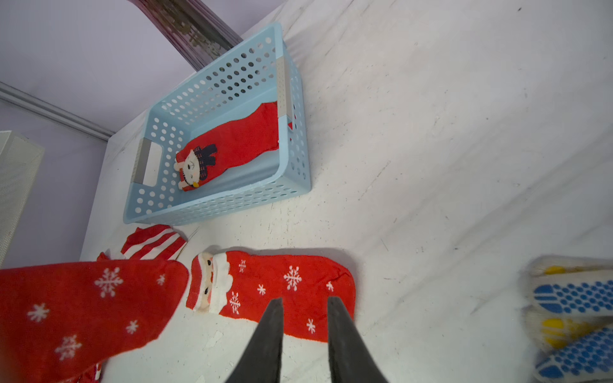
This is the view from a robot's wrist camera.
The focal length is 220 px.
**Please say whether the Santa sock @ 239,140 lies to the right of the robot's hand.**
No.

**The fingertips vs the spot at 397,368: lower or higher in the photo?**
Higher.

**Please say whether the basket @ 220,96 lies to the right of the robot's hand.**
No.

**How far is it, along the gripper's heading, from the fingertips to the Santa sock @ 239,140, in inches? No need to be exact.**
11 inches.

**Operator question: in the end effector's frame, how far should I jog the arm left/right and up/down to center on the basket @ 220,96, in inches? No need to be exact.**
Left by 6 inches / up by 2 inches.

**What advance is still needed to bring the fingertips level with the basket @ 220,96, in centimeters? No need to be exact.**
35 centimeters.

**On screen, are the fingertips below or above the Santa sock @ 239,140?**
Below.

